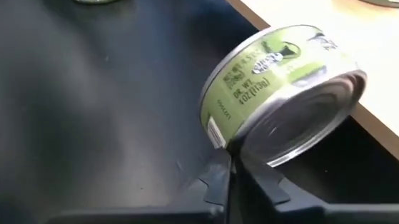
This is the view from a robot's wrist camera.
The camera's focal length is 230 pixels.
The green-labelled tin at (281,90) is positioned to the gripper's right.
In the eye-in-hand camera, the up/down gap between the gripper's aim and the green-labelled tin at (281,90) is 3 centimetres up.
